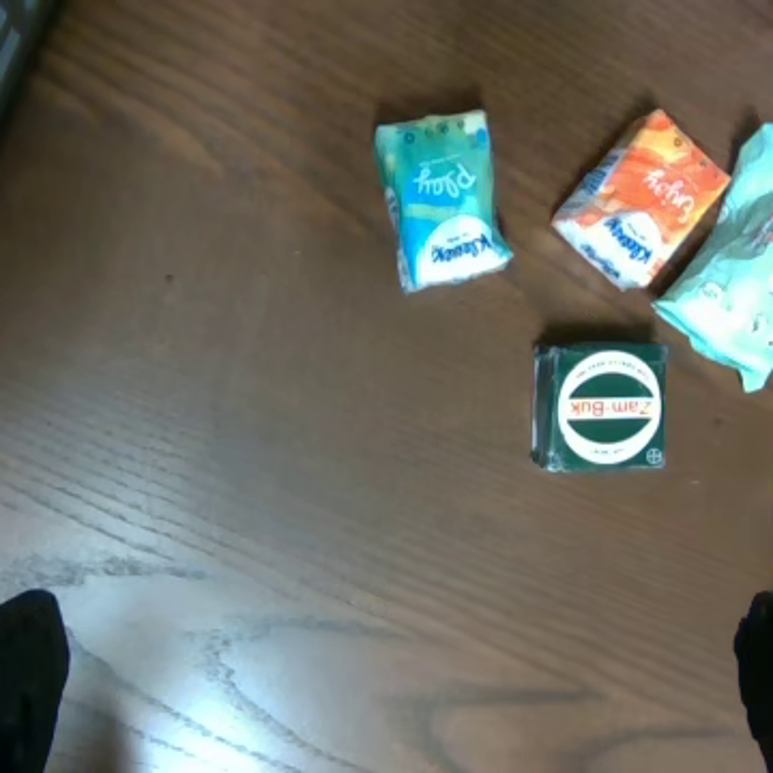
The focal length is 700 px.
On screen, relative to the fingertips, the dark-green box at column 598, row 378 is higher.
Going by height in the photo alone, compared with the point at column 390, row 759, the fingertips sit higher.
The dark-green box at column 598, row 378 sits 34.0cm from the camera.
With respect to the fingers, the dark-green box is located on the right.
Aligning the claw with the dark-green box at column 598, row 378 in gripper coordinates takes 9.8cm right and 7.3cm down.
